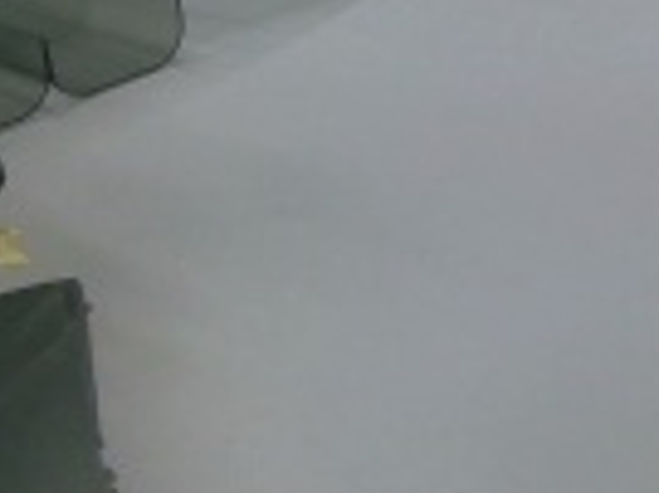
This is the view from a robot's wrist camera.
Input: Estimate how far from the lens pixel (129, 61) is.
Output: 40.7 cm
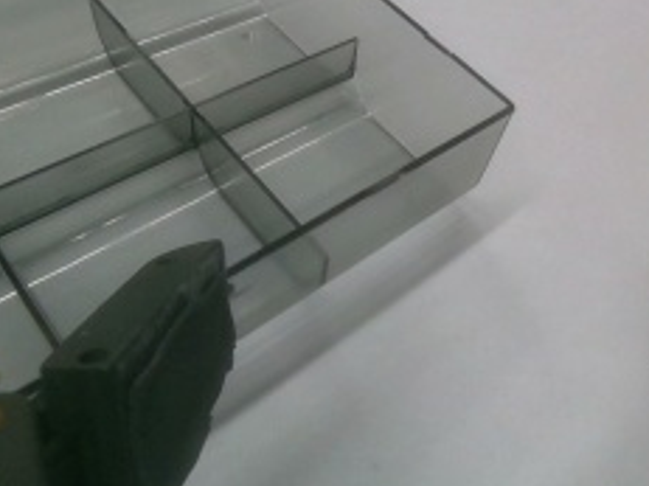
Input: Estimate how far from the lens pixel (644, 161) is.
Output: 21.4 cm
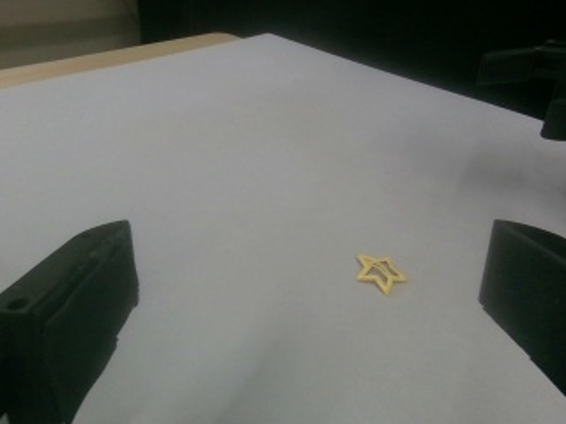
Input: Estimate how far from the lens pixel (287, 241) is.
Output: 24.0 cm
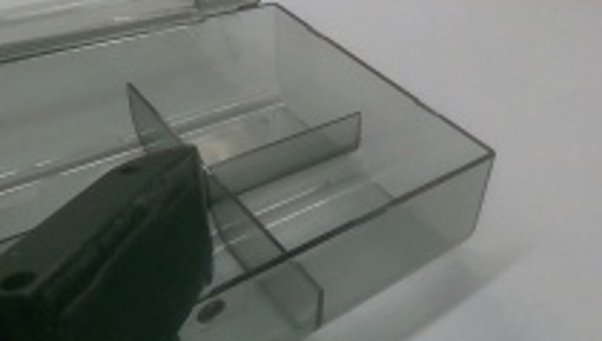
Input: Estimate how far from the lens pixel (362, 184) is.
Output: 23.0 cm
